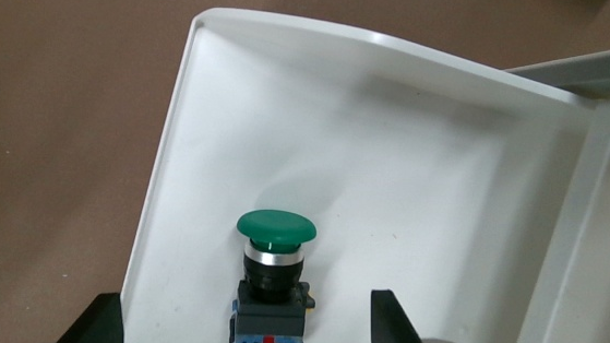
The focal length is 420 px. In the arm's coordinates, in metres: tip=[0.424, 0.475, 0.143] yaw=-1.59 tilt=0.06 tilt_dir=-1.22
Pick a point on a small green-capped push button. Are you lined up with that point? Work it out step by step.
Small green-capped push button: pixel (274, 291)
Where the gripper would land: (246, 262)
Gap right in the picture ≈ 0.012 m
Gap up in the picture ≈ -0.015 m
Picture right, in the arm's axes = (cos(yaw), sin(yaw)) = (cos(-1.59), sin(-1.59)) = (-0.019, -1.000)
Picture up, in the arm's axes = (-sin(yaw), cos(yaw)) = (1.000, -0.019)
Move = gap right × picture right + gap up × picture up = 0.012 × (-0.019, -1.000) + (-0.015) × (1.000, -0.019) = (-0.015, -0.012) m
Target = tip + move = (0.424, 0.475) + (-0.015, -0.012) = (0.409, 0.463) m
Length of the move = √((-0.015)² + (-0.012)²) = 0.019 m
Lined up (within 0.02 m)? 0.019 < 0.02, so yes
